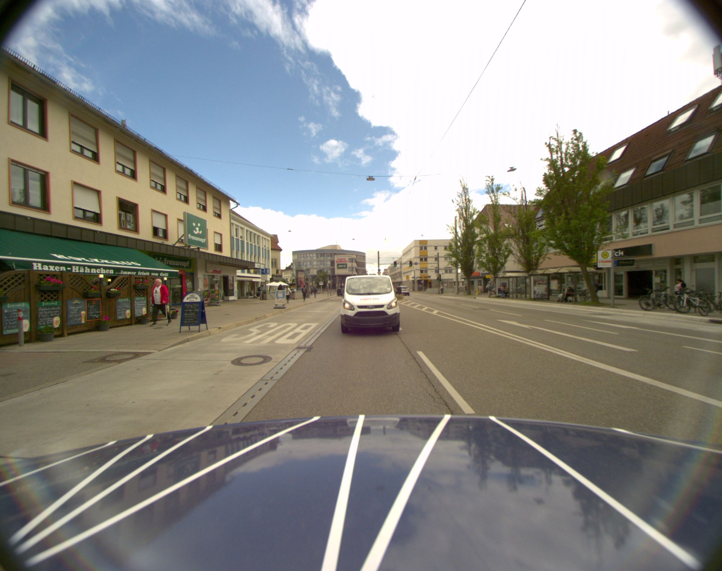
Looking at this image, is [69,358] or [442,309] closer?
[69,358]

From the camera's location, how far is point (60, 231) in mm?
8964

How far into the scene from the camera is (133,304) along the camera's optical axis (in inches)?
373

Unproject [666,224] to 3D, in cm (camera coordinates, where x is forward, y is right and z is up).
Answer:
(1692, 2034, 423)

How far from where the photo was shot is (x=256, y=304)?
67.9 feet

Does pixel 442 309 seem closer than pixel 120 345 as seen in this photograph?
No

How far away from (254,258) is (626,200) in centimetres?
3870

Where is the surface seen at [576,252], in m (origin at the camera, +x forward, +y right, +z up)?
(17.31, 14.61, 2.42)

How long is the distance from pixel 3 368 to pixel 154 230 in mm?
14738

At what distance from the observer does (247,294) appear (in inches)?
1351

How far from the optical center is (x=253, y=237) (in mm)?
35290

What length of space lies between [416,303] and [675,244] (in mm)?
16904

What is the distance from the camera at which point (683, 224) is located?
52.8 ft

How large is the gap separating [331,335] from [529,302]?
18623 millimetres

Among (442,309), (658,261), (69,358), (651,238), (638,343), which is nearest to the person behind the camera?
(69,358)

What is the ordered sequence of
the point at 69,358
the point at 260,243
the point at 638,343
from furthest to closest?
the point at 260,243 > the point at 638,343 > the point at 69,358

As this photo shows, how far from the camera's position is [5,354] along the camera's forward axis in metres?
6.09

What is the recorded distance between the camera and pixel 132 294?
9.46m

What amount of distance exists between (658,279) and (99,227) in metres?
35.8

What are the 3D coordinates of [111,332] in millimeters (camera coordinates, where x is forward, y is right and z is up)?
(8746, -8650, -1510)

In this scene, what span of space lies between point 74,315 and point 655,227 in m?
31.0

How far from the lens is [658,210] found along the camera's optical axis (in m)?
19.1

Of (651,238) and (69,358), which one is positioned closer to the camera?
(69,358)
